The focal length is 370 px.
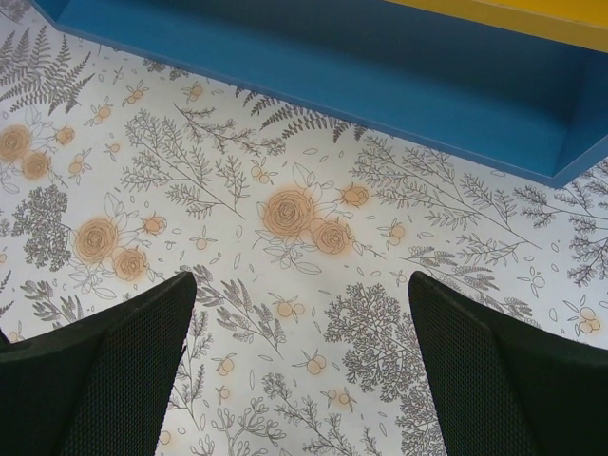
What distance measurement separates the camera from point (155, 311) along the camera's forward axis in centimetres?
10.9

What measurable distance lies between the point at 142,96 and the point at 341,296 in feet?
0.88

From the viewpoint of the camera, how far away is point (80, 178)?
34.4 centimetres

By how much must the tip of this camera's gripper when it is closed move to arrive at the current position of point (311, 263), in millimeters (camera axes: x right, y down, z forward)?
(7, 6, 146)

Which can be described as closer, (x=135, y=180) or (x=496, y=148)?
(x=496, y=148)

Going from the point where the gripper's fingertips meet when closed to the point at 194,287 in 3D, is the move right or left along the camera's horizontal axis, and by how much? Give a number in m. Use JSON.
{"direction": "left", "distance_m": 0.043}

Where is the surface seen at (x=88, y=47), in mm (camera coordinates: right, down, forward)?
(-224, -191, 383)

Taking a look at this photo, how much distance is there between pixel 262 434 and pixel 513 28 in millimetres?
290

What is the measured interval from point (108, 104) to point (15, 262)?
170 millimetres

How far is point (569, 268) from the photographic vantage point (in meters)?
0.27

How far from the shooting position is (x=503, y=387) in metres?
0.08

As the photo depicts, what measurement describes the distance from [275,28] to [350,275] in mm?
238

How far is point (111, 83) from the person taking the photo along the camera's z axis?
368mm

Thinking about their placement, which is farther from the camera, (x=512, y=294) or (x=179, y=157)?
(x=179, y=157)

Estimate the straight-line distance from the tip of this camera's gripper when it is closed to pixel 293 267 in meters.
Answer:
0.15

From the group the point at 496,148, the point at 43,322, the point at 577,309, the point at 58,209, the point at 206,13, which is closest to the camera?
the point at 577,309

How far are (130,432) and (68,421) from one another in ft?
0.10

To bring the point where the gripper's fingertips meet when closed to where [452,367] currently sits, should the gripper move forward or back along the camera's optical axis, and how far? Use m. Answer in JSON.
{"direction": "back", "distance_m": 0.045}

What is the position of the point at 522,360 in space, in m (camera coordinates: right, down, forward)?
(0.042, 0.025, 0.071)

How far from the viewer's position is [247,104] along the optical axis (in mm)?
341

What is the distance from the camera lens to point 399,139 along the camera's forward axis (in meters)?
0.31

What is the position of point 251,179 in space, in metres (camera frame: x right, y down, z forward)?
(-0.046, -0.046, 0.321)

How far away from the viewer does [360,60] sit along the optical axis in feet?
1.06

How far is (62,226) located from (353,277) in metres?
0.26

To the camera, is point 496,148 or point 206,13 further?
point 206,13

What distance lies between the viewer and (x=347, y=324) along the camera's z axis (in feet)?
0.92

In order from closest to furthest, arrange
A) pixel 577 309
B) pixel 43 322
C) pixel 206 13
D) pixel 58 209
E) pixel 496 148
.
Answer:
pixel 577 309 < pixel 496 148 < pixel 43 322 < pixel 58 209 < pixel 206 13
